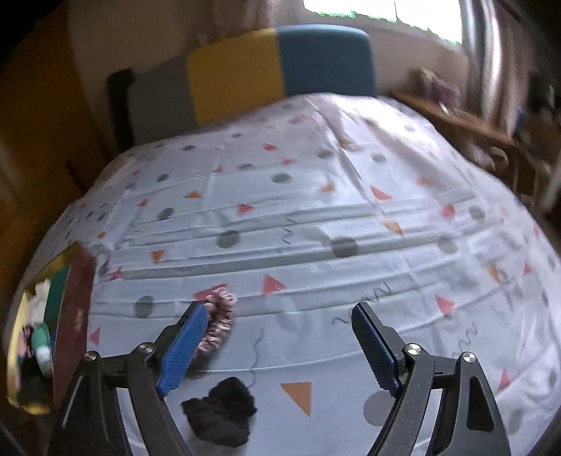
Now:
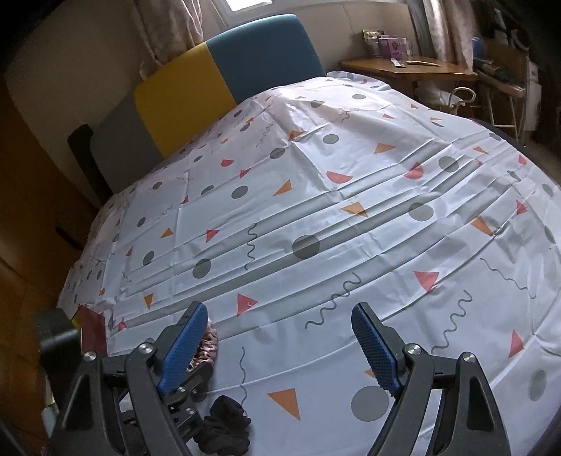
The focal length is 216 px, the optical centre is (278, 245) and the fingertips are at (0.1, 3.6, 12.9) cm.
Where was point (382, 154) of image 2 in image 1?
[422, 186]
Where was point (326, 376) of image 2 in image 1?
[345, 375]
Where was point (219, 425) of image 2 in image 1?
[220, 409]
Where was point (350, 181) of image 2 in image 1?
[391, 200]
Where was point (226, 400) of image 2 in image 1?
[237, 382]
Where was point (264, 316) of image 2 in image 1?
[290, 303]
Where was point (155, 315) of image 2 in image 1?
[162, 273]
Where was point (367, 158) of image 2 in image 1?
[408, 185]
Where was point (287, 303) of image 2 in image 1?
[316, 295]
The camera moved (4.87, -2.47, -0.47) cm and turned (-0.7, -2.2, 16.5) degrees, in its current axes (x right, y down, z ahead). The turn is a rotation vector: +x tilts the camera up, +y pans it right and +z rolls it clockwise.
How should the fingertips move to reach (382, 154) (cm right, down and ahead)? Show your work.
Same point in image 1: (422, 186)
Lens distortion: too large to triangulate
Estimated depth ≈ 27.2 cm
Right of the camera ≈ 15.3 cm
Down from the camera ≈ -13.3 cm
From the fingertips = (right, down, depth) - fingertips = (15.3, -13.3, 27.2) - (0.1, 3.6, 12.9) = (15.2, -16.9, 14.3) cm
Would closing now pinch that exact spot? no
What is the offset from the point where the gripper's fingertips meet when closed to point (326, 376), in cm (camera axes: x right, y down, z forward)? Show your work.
Same point in image 1: (345, 375)
Lens distortion: too large to triangulate
Estimated depth ≈ 15.2 cm
Right of the camera ≈ 4.0 cm
Down from the camera ≈ 10.9 cm
From the fingertips = (right, down, depth) - fingertips = (4.0, 10.9, 15.2) - (0.1, 3.6, 12.9) = (3.9, 7.3, 2.3) cm
Would closing now pinch that exact spot? no
